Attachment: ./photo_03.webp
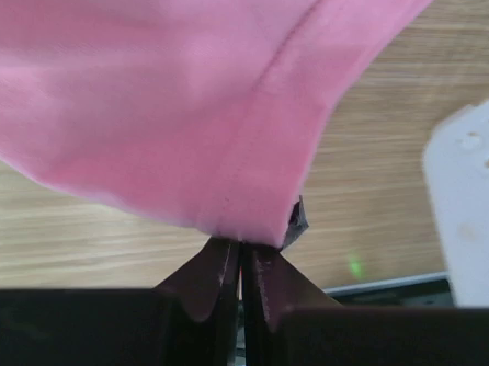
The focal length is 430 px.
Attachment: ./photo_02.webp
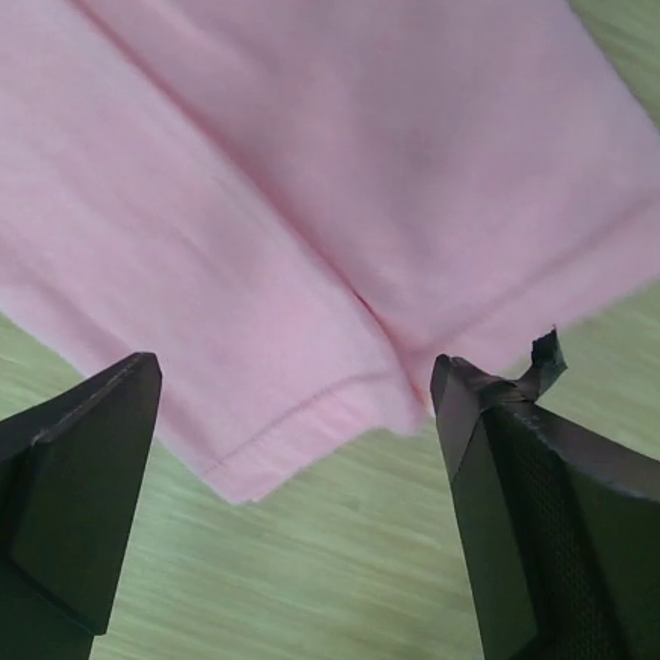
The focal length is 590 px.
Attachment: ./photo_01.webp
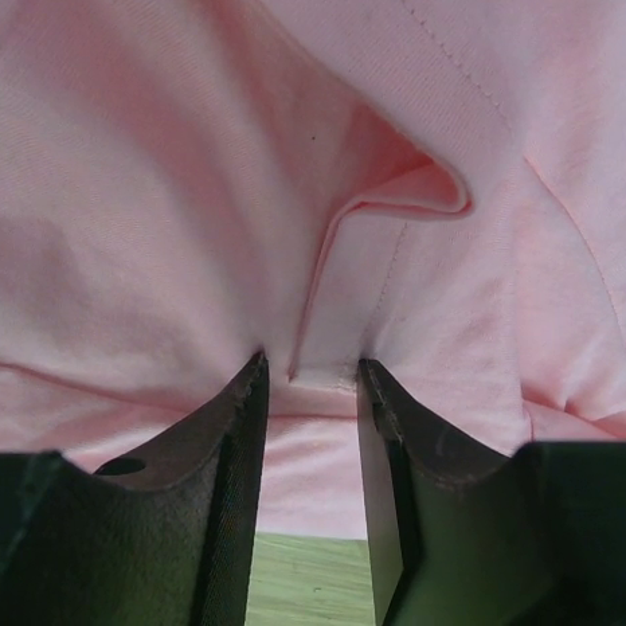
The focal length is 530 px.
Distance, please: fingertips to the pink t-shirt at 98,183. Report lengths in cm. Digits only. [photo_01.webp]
7.4

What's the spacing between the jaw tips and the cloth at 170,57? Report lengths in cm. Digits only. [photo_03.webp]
6.2

